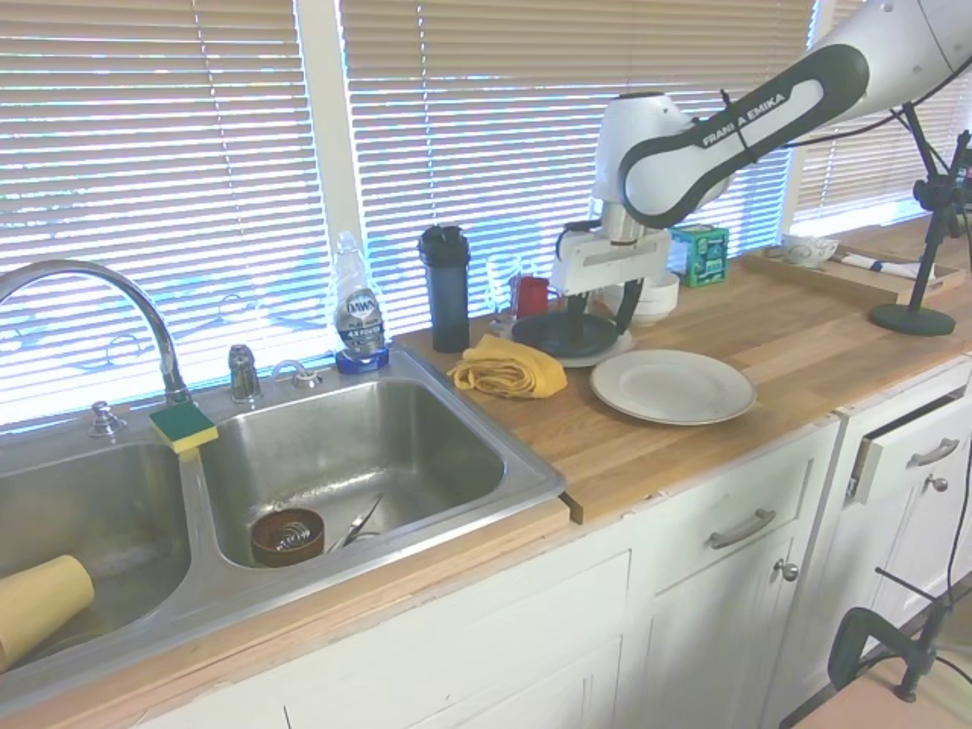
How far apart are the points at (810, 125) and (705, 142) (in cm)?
9.5
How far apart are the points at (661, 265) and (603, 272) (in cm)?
11.5
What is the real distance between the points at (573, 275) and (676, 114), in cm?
23.1
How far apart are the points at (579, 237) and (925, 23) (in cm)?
40.3
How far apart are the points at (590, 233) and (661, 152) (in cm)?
18.5
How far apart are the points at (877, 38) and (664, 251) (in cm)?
38.2
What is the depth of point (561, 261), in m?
0.813
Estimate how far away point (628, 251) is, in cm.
85.7
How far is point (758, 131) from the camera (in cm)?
59.4
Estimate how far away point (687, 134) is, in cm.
63.1
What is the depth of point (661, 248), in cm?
88.7
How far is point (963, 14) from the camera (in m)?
0.506
